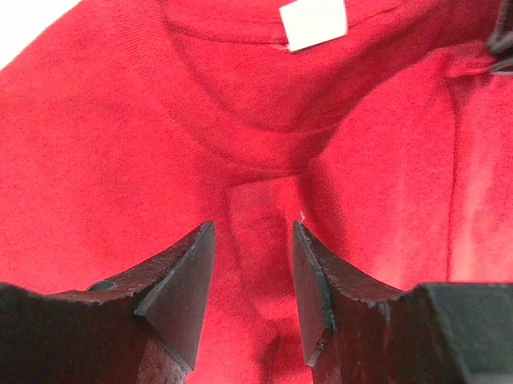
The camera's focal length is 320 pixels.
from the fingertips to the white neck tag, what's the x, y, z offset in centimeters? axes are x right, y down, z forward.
(2.8, -9.5, -0.7)
